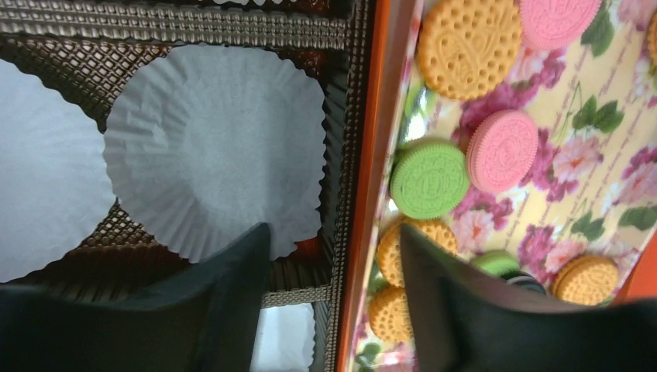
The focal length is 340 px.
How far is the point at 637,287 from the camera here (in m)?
0.263

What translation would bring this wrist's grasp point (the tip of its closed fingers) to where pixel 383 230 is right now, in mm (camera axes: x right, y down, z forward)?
(28, 6, 40)

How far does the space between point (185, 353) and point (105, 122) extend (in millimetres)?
109

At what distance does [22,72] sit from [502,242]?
0.259 metres

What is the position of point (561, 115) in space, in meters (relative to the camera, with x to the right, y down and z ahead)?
(0.127, -0.040, 0.186)

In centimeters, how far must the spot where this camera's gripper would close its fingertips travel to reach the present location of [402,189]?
4.7

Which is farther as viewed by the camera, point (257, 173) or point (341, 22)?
point (257, 173)

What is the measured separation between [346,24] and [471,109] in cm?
10.1

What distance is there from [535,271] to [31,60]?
1.008ft

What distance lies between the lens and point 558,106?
18.3 centimetres

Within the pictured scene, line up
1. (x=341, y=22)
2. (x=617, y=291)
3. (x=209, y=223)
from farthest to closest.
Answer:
(x=617, y=291), (x=209, y=223), (x=341, y=22)

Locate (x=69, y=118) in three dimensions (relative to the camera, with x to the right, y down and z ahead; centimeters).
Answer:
(-9.9, -2.5, 12.4)

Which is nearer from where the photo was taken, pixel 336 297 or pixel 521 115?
pixel 336 297

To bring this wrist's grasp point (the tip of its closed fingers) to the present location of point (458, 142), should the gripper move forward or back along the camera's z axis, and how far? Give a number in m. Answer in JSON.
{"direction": "forward", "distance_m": 0.029}

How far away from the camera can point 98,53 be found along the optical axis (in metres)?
0.119

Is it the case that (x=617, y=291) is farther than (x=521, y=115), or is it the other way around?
(x=617, y=291)

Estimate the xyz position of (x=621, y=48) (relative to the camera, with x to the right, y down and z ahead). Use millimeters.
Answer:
(152, -73, 175)

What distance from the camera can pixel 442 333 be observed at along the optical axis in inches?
3.35

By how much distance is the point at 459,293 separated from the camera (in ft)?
0.245

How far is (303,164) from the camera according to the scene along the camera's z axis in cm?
15.8

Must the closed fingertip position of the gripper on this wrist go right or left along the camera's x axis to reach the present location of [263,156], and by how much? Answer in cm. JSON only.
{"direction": "left", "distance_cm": 3.2}

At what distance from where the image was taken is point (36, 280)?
0.504 feet

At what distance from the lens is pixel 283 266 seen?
0.158 metres

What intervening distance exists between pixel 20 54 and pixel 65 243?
3.26 inches

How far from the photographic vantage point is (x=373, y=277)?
20.5 cm

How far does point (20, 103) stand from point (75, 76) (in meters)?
0.022

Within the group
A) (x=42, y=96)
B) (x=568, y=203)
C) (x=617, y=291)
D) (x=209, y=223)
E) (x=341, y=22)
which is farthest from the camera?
(x=617, y=291)
